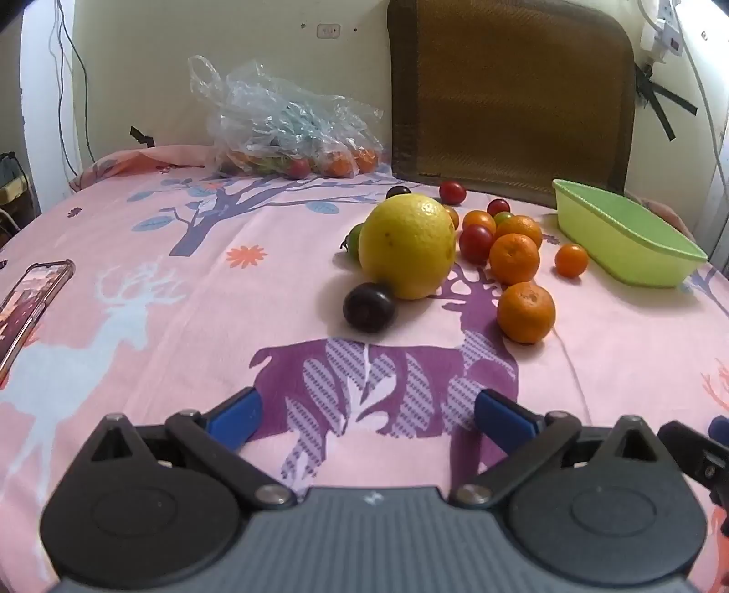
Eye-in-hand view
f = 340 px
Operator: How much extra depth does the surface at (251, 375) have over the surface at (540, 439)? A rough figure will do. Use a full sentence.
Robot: Taking the surface at (540, 439) as the reference, the surface at (251, 375) is farther away by 9 cm.
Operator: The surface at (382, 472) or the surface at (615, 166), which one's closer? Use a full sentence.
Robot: Of the surface at (615, 166) and the surface at (382, 472), the one in front from the camera's view is the surface at (382, 472).
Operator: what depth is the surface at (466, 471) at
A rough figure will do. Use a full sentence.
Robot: The surface at (466, 471) lies at roughly 13 cm from the camera.
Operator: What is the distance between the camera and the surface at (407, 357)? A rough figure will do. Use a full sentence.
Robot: From the lens, the surface at (407, 357) is about 18 cm away.
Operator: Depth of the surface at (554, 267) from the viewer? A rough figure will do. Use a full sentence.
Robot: The surface at (554, 267) sits 27 cm from the camera.
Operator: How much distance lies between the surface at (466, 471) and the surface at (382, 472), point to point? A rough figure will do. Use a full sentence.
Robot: In the real scene, the surface at (466, 471) and the surface at (382, 472) are separated by 4 cm, point to point.
